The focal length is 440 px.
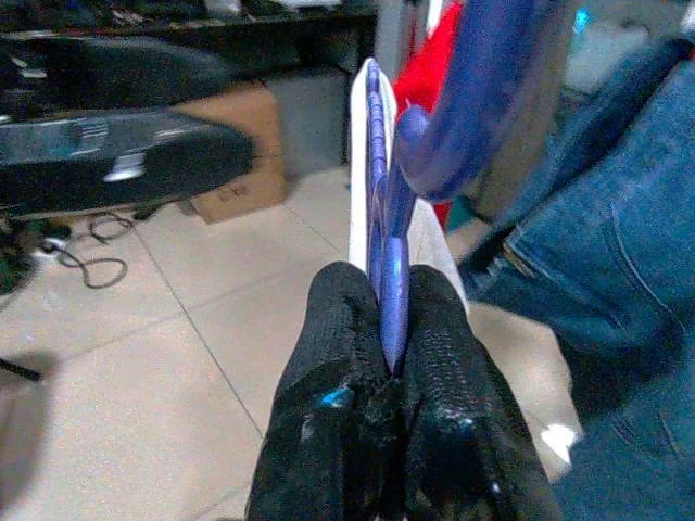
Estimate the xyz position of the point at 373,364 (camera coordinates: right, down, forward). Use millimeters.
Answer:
(4, 16, 64)

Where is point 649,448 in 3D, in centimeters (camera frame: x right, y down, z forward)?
(21.8, 13.9, 31.6)

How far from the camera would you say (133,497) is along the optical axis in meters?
0.827

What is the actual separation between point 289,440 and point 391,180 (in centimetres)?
4.3

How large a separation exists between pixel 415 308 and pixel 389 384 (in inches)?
0.66

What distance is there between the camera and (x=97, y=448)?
90.7 centimetres

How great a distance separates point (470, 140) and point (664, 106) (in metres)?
0.313

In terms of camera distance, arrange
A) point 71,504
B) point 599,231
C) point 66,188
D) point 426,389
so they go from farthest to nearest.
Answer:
1. point 71,504
2. point 599,231
3. point 66,188
4. point 426,389

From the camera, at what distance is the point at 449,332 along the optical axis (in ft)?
0.227

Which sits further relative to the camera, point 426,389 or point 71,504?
point 71,504

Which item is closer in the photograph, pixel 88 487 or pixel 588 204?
pixel 588 204

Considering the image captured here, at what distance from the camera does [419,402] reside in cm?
6.0

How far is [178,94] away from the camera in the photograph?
0.546ft

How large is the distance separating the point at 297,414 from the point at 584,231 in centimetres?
29.0

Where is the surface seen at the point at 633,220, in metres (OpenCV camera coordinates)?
(0.181, -0.022, 0.276)

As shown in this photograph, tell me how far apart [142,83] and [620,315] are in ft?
1.027

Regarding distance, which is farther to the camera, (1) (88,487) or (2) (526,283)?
(1) (88,487)

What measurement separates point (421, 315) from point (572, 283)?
0.278m

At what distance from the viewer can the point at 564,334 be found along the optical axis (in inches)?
13.79

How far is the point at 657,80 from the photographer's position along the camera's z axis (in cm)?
32.8

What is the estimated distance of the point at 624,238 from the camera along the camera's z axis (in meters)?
0.279

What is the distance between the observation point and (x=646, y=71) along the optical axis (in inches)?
12.96

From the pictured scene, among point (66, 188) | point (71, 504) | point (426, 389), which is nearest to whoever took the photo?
point (426, 389)
